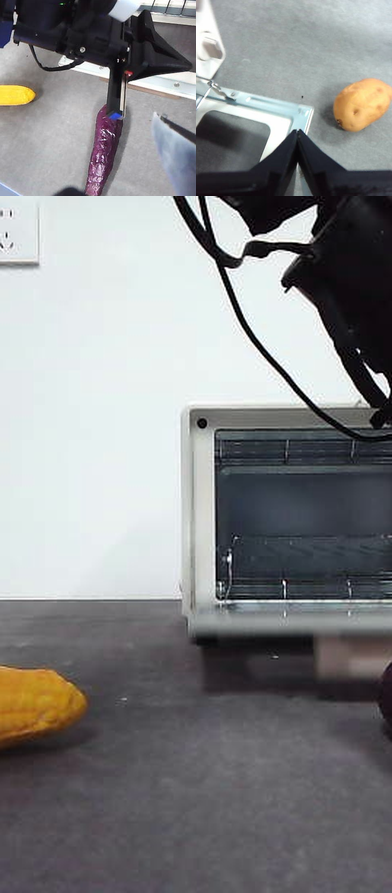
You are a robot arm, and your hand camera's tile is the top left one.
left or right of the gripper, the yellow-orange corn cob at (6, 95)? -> The yellow-orange corn cob at (6, 95)? left.
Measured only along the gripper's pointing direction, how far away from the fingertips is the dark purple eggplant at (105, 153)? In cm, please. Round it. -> 20 centimetres in the pointing direction.
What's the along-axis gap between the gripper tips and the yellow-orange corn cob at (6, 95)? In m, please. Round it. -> The yellow-orange corn cob at (6, 95) is 0.34 metres ahead.
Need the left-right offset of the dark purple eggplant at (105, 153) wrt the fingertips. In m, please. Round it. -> It comes to 0.06 metres to the right.
